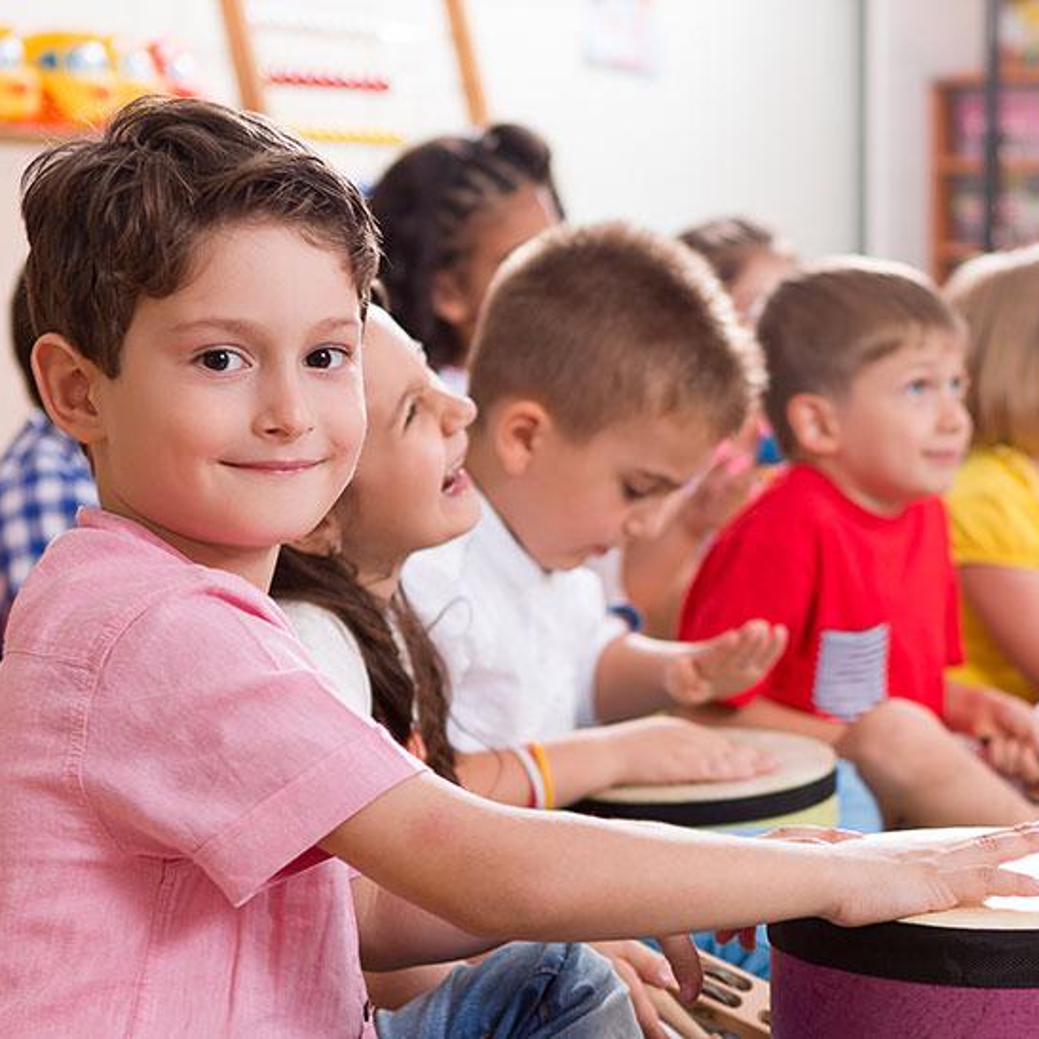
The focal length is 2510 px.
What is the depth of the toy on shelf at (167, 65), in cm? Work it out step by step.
Edge pixels: (122, 42), (206, 95)
Real size ≈ 15.8 cm
Size in the image = sqrt((206 - 122)^2 + (95 - 42)^2) = 99 px
Depth = focal length * real size / size in the image = 2510 * 15.8 / 99 = 400.6 cm
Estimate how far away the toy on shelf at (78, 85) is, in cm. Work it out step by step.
Edge pixels: (62, 30), (90, 128)
Real size ≈ 15.3 cm
Size in the image = sqrt((90 - 62)^2 + (128 - 30)^2) = 102 px
Depth = focal length * real size / size in the image = 2510 * 15.3 / 102 = 376.5 cm
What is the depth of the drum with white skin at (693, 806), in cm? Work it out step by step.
Edge pixels: (568, 806), (840, 806)
Real size ≈ 20.5 cm
Size in the image = 840 - 568 = 272 px
Depth = focal length * real size / size in the image = 2510 * 20.5 / 272 = 189.2 cm
